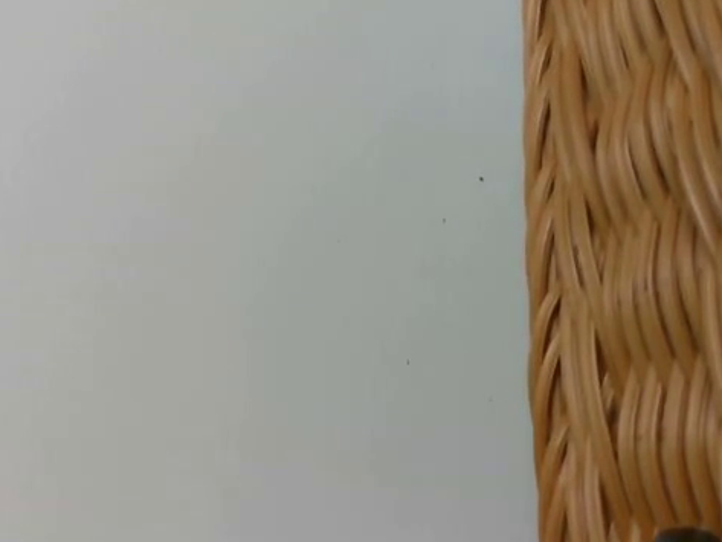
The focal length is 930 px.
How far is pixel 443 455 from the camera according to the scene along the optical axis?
12.09 inches

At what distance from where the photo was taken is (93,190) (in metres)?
0.288

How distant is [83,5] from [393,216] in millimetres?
116

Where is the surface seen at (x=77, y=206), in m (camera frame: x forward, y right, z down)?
(0.285, -0.084, -0.019)

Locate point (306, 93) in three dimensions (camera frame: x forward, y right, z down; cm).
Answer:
(32.0, -1.8, -5.9)

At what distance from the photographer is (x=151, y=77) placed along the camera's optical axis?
0.303 metres

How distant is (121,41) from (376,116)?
0.280 feet

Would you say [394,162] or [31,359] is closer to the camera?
[31,359]

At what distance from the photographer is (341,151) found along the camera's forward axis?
0.320 m

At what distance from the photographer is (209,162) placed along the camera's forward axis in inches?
11.93

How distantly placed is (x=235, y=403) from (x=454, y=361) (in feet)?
0.250

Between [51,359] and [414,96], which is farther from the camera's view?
[414,96]

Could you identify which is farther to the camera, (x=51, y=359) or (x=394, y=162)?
(x=394, y=162)

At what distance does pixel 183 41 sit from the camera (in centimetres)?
30.9

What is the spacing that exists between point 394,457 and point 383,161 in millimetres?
101

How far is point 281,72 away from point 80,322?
0.106 meters

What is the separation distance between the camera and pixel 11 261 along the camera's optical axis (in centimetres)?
27.5

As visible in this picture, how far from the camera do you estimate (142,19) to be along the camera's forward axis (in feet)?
1.005

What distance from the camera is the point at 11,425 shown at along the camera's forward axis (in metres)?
0.265

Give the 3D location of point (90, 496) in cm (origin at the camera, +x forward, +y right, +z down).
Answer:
(26.8, -7.6, 6.4)

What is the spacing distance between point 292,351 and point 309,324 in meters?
0.011
